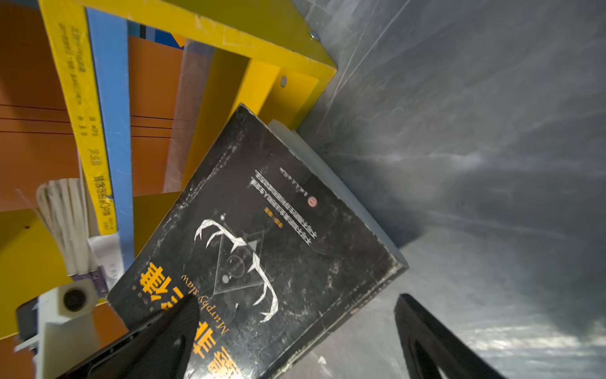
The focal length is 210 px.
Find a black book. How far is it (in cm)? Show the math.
Pixel: (266, 241)
Edges: (180, 195), (317, 343)
Size in pixels = √((317 - 180)² + (343 - 195)²) = 202 px
Real size ≈ 14.5 cm
Distance = focal length × real size / size in pixels = 210 × 14.5 / 202 = 15.1 cm
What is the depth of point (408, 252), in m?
0.139
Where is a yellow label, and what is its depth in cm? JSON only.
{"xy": [64, 15], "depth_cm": 8.3}
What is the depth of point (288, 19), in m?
0.165
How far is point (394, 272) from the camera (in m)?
0.117
